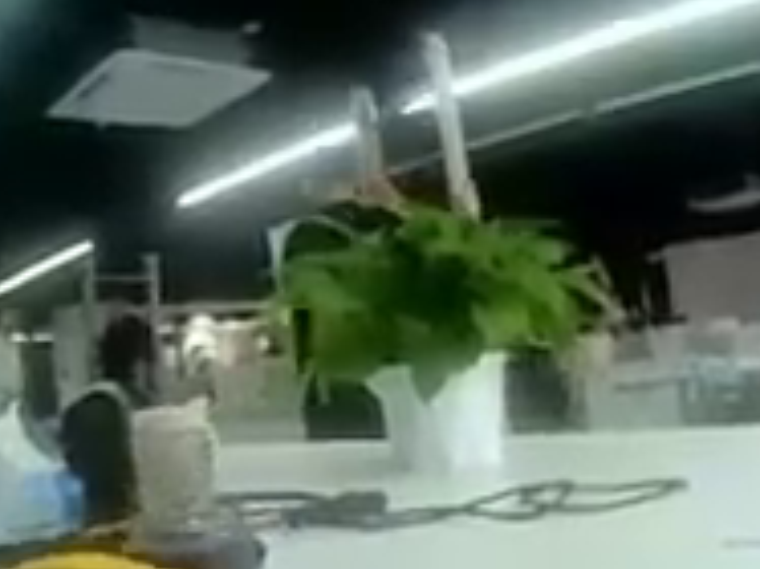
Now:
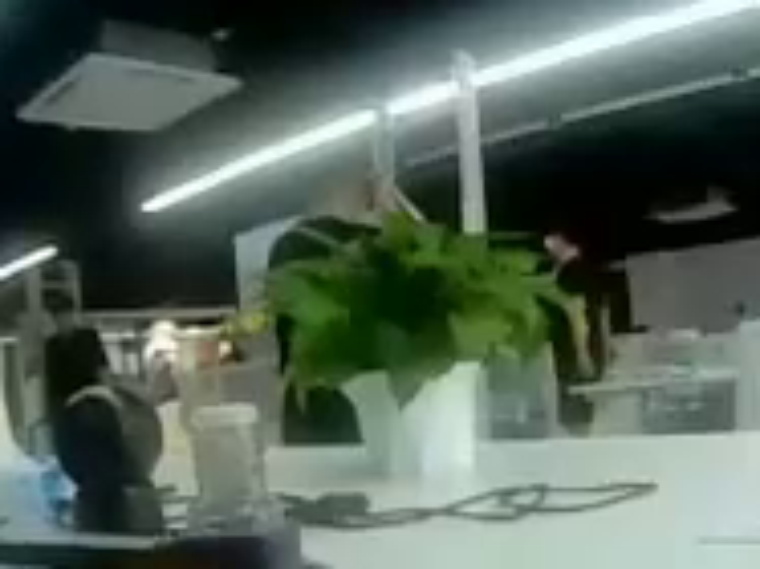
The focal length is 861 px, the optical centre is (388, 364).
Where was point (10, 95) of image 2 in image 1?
[40, 93]
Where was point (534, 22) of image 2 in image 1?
[564, 11]
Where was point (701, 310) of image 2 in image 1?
[740, 300]
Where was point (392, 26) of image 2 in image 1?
[421, 17]
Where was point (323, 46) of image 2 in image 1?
[353, 39]
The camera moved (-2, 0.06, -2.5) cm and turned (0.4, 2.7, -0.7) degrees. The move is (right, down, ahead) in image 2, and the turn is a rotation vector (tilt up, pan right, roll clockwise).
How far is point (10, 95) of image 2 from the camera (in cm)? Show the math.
In image 1: (40, 93)
Lens distortion: too large to triangulate
Estimated depth: about 414.4 cm
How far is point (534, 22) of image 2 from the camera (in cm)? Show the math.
In image 1: (564, 11)
Lens distortion: too large to triangulate
Estimated depth: about 414.4 cm
